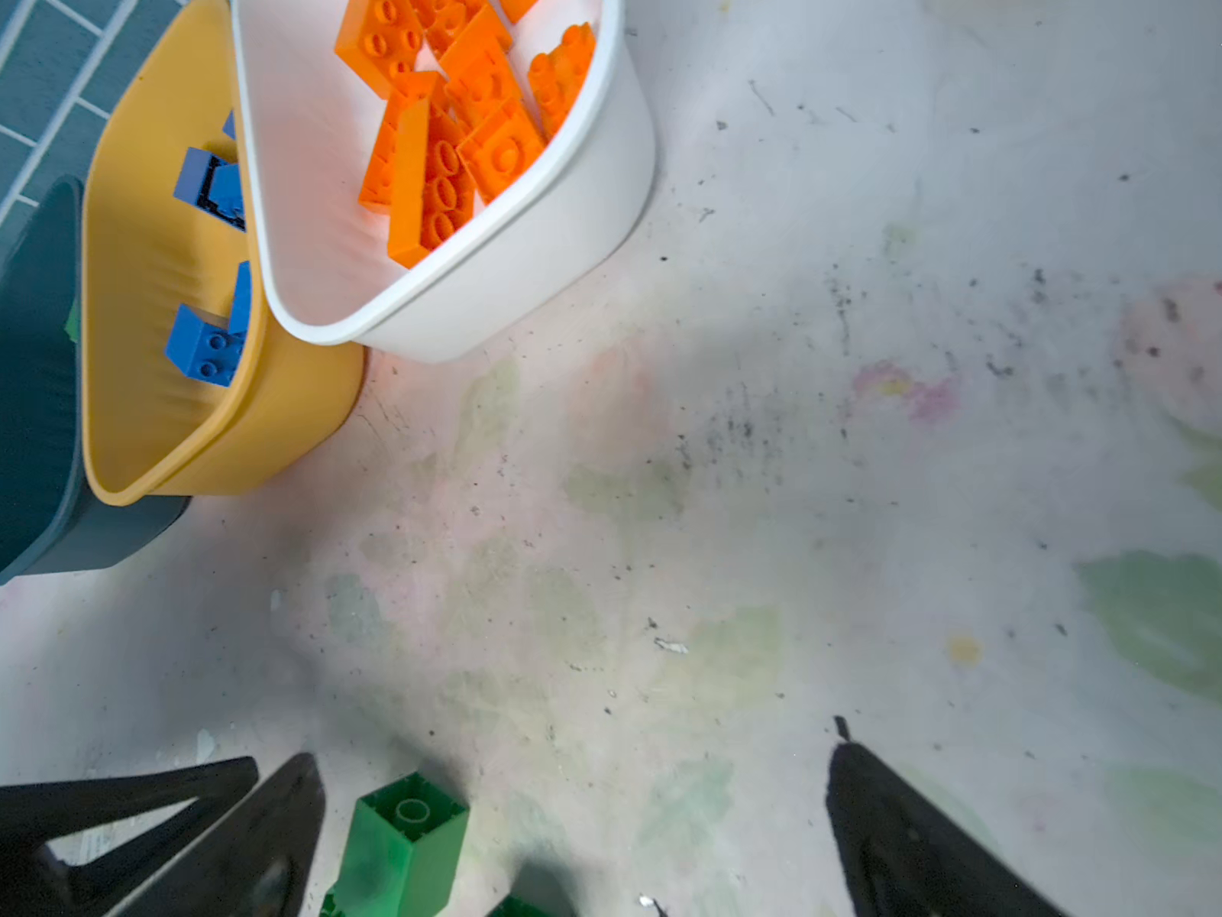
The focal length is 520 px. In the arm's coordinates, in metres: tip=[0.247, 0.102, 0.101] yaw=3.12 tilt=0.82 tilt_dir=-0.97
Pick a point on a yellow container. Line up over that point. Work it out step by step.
Yellow container: pixel (295, 380)
Going straight down, the gripper lands at: (708, 682)
Offset right in the picture ≈ -0.167 m
Offset up in the picture ≈ 0.114 m
Picture right, in the arm's axes = (cos(yaw), sin(yaw)) = (cos(3.12), sin(3.12)) = (-1.000, 0.022)
Picture up, in the arm's axes = (-sin(yaw), cos(yaw)) = (-0.022, -1.000)
Move = offset right × picture right + offset up × picture up = -0.167 × (-1.000, 0.022) + 0.114 × (-0.022, -1.000) = (0.164, -0.118) m
Target = tip + move = (0.247, 0.102) + (0.164, -0.118) = (0.411, -0.016) m
Distance to move = √(0.164² + (-0.118)²) = 0.202 m
Lined up before moving (within 0.02 m)? 0.202 ≥ 0.02, so no
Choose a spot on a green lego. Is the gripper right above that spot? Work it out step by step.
Green lego: pixel (407, 832)
Going straight down, the gripper lands at: (708, 682)
Offset right in the picture ≈ -0.105 m
Offset up in the picture ≈ -0.054 m
Picture right, in the arm's axes = (cos(yaw), sin(yaw)) = (cos(3.12), sin(3.12)) = (-1.000, 0.022)
Picture up, in the arm's axes = (-sin(yaw), cos(yaw)) = (-0.022, -1.000)
Move = offset right × picture right + offset up × picture up = -0.105 × (-1.000, 0.022) + (-0.054) × (-0.022, -1.000) = (0.106, 0.052) m
Target = tip + move = (0.247, 0.102) + (0.106, 0.052) = (0.353, 0.154) m
Distance to move = √(0.106² + 0.052²) = 0.118 m
Lined up (within 0.02 m)? 0.118 ≥ 0.02, so no
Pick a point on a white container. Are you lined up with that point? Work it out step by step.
White container: pixel (305, 262)
Going straight down, the gripper lands at: (708, 682)
Offset right in the picture ≈ -0.152 m
Offset up in the picture ≈ 0.160 m
Picture right, in the arm's axes = (cos(yaw), sin(yaw)) = (cos(3.12), sin(3.12)) = (-1.000, 0.022)
Picture up, in the arm's axes = (-sin(yaw), cos(yaw)) = (-0.022, -1.000)
Move = offset right × picture right + offset up × picture up = -0.152 × (-1.000, 0.022) + 0.160 × (-0.022, -1.000) = (0.148, -0.163) m
Target = tip + move = (0.247, 0.102) + (0.148, -0.163) = (0.395, -0.061) m
Distance to move = √(0.148² + (-0.163)²) = 0.220 m
Lined up (within 0.02 m)? 0.220 ≥ 0.02, so no
